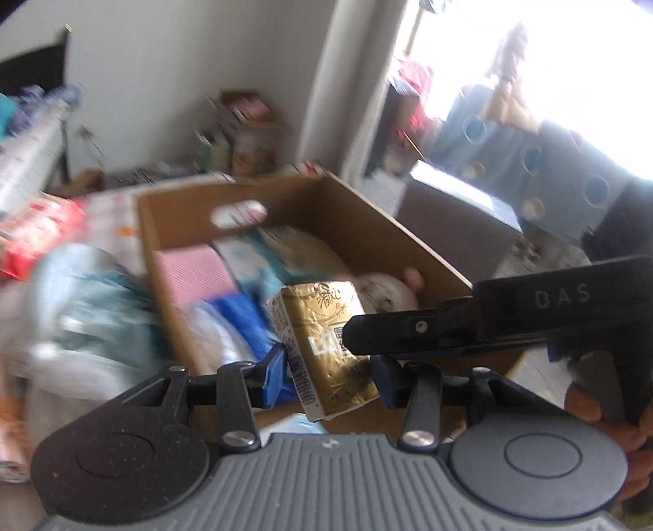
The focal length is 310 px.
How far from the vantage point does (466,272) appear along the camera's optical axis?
133.2 cm

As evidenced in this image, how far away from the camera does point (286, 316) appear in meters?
0.14

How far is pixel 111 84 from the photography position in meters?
1.12

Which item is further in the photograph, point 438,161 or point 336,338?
point 438,161

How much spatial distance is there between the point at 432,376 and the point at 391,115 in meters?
2.06

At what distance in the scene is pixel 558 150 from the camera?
57.41 inches

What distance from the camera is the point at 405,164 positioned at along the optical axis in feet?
8.03

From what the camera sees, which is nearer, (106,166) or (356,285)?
(356,285)

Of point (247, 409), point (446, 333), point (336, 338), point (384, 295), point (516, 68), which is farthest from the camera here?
point (516, 68)

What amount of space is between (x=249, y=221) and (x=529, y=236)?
2.16 metres

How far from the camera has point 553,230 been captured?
1.66m

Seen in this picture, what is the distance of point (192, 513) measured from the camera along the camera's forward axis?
0.04m

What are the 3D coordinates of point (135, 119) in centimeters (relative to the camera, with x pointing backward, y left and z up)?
(-135.5, 116.0, 94.9)

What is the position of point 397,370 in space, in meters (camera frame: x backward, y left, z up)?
(-0.101, -0.024, -0.033)

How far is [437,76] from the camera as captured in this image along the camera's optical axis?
2.10 m

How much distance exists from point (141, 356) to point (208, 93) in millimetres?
1929

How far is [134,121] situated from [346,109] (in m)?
1.28

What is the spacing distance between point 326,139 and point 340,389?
173.1 centimetres

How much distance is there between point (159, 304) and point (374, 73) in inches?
64.84

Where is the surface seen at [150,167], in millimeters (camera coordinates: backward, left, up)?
(-1552, 1107, 684)

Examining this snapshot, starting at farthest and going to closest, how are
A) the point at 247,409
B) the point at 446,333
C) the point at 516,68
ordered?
the point at 516,68 > the point at 446,333 > the point at 247,409

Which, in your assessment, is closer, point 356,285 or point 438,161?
point 356,285

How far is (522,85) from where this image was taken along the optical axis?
120.4cm
